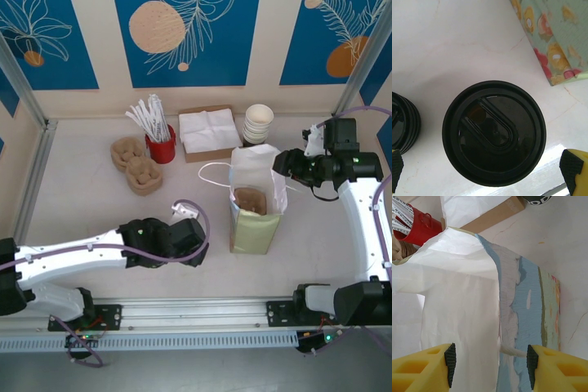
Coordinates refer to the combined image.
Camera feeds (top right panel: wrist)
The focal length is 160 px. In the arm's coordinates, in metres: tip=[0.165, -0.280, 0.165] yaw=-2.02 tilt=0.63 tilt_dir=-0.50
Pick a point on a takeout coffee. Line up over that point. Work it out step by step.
Takeout coffee: pixel (493, 132)
Spot straight below the gripper: (478, 149)
Gap right in the image ≈ 0.013 m
Gap up in the image ≈ 0.013 m
Image right, in the arm's axes = (cos(yaw), sin(yaw)) = (cos(-2.02), sin(-2.02)) = (-0.434, -0.901)
Image up, in the arm's axes = (-sin(yaw), cos(yaw)) = (0.901, -0.434)
Move = gap right * image right + gap up * image up = 0.013 * (-0.434, -0.901) + 0.013 * (0.901, -0.434) = (0.006, -0.017) m
Target = tip + move = (0.165, -0.280) + (0.006, -0.017) = (0.171, -0.297) m
Distance to move = sqrt(0.006^2 + (-0.017)^2) = 0.018 m
Lined up to begin with (within 0.02 m)? 0.018 < 0.02, so yes
